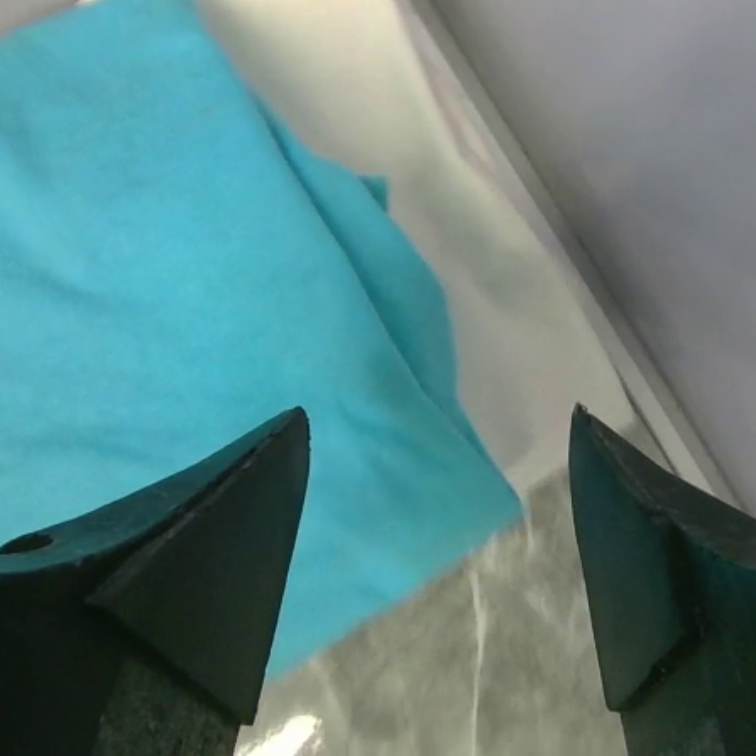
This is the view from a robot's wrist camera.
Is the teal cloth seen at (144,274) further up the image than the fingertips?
yes
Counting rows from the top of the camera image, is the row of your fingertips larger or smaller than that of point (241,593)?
smaller
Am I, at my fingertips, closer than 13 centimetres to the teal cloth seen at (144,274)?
yes
